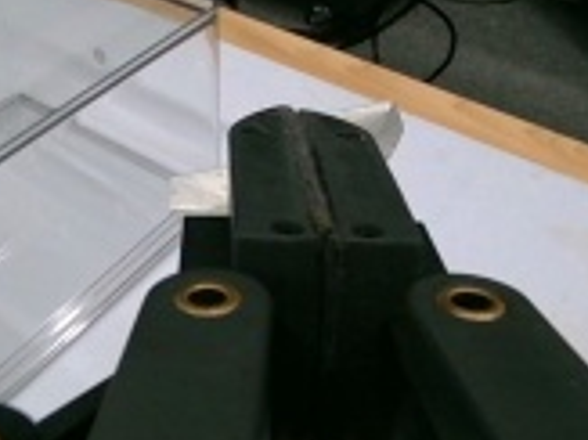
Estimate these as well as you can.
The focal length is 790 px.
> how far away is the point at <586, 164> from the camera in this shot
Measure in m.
About 0.448 meters from the camera.
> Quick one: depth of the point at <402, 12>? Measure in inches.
The depth is 72.5 inches.
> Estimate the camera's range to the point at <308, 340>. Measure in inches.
3.3 inches.
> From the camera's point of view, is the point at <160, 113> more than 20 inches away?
no
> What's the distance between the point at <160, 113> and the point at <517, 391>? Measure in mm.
Somewhere around 265 millimeters.
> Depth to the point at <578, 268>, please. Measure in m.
Estimated at 0.372 meters.
